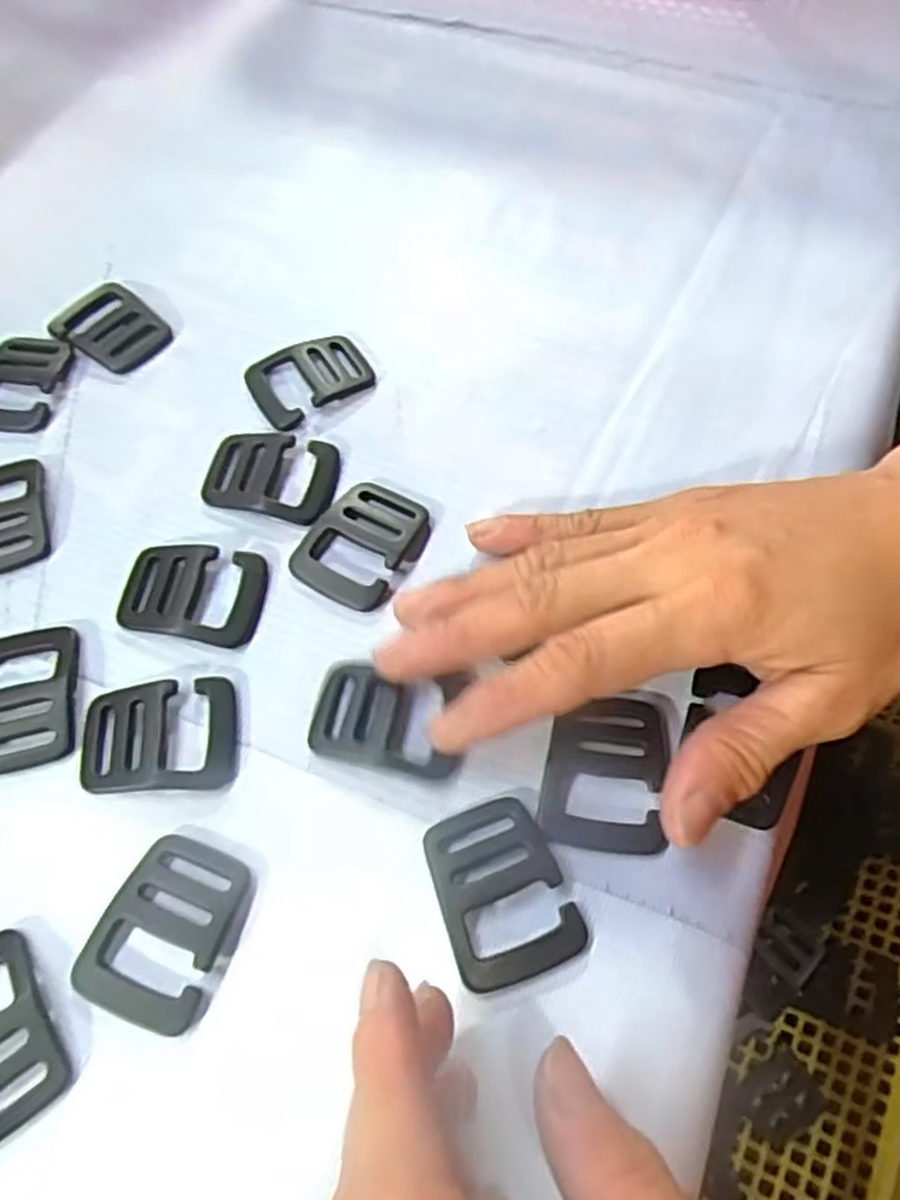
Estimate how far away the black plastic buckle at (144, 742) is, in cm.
22.8
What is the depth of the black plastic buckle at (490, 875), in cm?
20.7
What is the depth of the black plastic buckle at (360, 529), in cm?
25.7
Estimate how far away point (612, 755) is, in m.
0.217
